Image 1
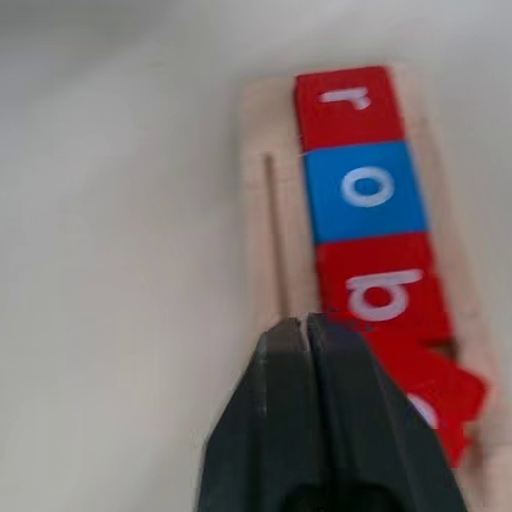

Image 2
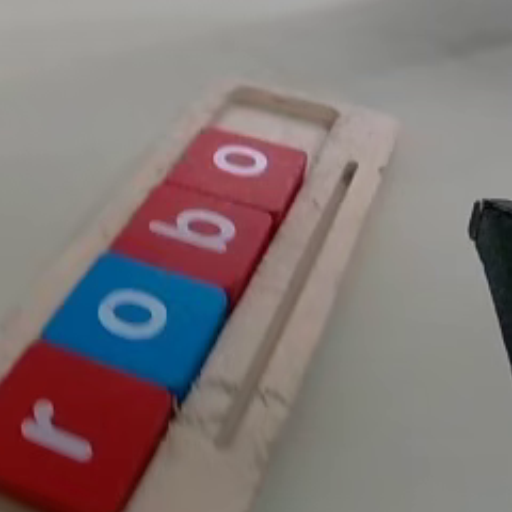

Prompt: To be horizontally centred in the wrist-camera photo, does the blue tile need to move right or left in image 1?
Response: Left

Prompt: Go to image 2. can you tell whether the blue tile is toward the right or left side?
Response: Left

